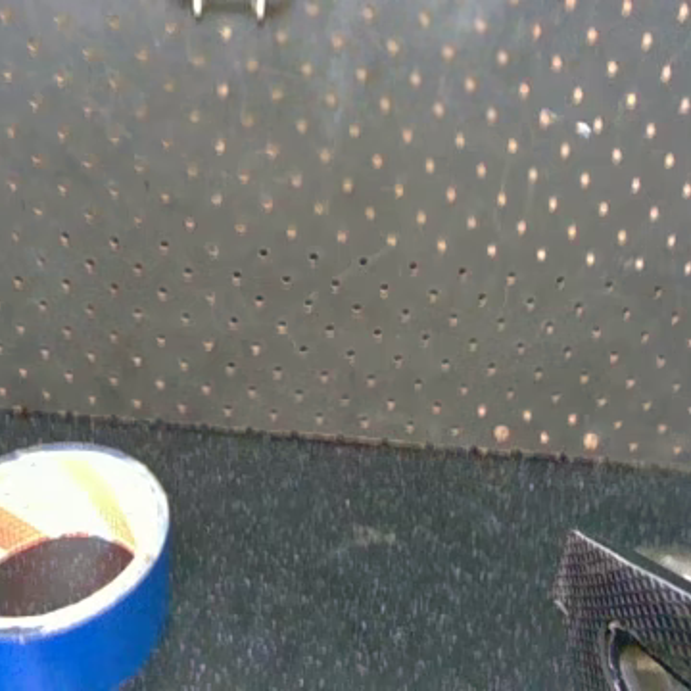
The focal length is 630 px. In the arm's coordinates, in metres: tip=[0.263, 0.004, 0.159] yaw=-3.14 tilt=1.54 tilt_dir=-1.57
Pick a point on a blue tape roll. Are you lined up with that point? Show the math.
Blue tape roll: at (52, 559)
Where the gripper would land if lowered straight down: below the image
Error right in the image ≈ -0.086 m
Error up in the image ≈ 0.120 m
Image right, in the arm's axes = (cos(yaw), sin(yaw)) = (cos(-3.14), sin(-3.14)) = (-1.000, -0.002)
Image up, in the arm's axes = (-sin(yaw), cos(yaw)) = (0.002, -1.000)
Move = error right × image right + error up × image up = -0.086 × (-1.000, -0.002) + 0.120 × (0.002, -1.000) = (0.086, -0.120) m
Goal = tip + move = (0.263, 0.004) + (0.086, -0.120) = (0.349, -0.116) m
Distance to move = √(0.086² + (-0.120)²) = 0.148 m
Lined up (within 0.02 m)? 0.148 ≥ 0.02, so no
